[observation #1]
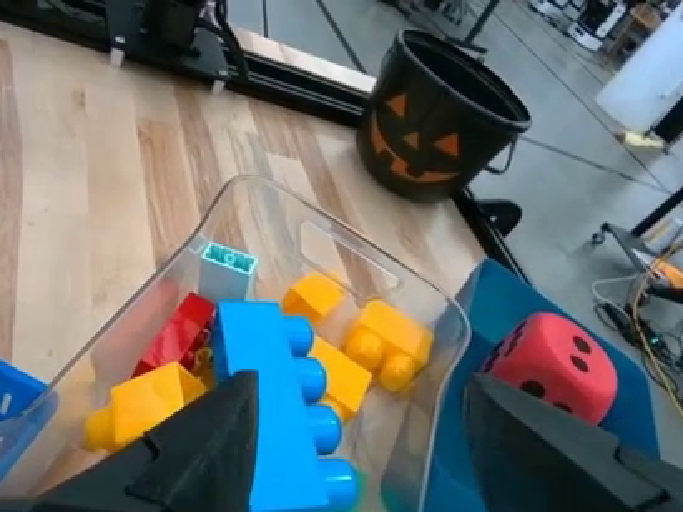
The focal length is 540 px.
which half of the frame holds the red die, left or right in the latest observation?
Right.

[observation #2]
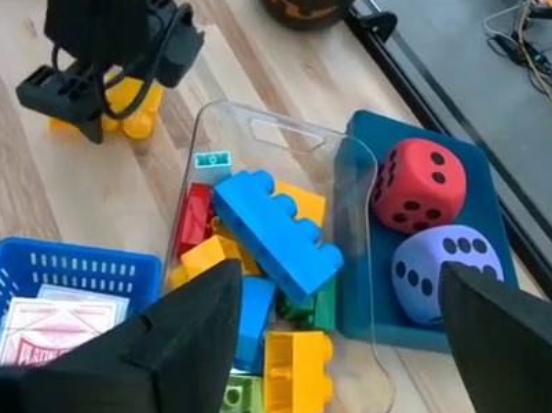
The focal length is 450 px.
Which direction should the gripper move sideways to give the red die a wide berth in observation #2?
Left.

